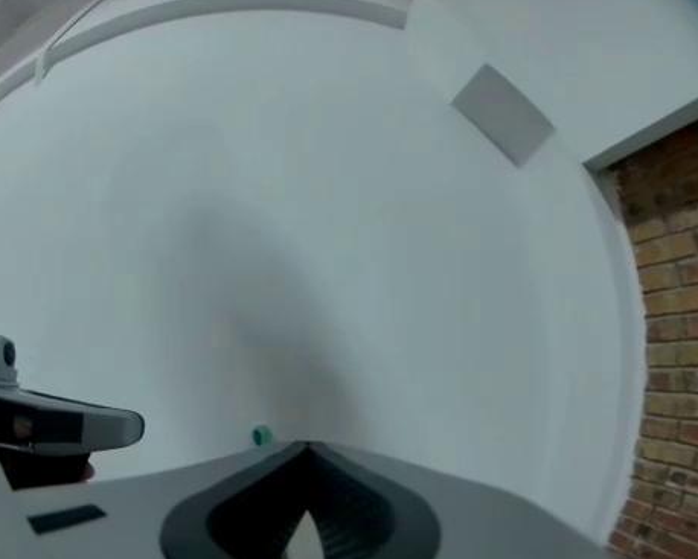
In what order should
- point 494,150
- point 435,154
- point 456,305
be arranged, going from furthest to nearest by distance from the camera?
point 494,150 > point 435,154 > point 456,305

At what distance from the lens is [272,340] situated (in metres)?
0.269

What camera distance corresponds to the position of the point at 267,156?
336 mm

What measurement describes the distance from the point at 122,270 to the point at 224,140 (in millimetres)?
256

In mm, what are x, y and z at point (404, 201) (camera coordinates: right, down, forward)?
(93, -129, 384)

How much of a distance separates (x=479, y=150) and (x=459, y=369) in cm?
49.3

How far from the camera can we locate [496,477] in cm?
32.0

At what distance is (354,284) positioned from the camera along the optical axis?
321mm

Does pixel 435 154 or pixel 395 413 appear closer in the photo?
pixel 395 413

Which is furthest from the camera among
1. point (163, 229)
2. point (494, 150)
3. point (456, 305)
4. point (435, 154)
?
point (494, 150)

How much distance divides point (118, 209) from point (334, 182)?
1.114 ft

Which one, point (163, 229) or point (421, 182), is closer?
point (163, 229)

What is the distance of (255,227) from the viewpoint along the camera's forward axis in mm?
300

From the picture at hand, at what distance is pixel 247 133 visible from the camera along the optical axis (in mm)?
338

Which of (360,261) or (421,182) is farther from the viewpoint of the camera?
(421,182)

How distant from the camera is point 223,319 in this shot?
25.8 centimetres

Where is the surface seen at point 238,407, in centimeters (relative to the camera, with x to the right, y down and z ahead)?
(-13.6, 15.8, 23.5)

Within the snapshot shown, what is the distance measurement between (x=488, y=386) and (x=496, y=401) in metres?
0.039

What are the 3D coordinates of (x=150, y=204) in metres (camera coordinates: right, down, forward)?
(-0.284, -0.125, 0.264)

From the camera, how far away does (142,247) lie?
247 millimetres

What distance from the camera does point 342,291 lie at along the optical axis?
0.313 metres

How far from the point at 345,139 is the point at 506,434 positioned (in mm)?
616

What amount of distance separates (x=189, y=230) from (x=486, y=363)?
0.512 m
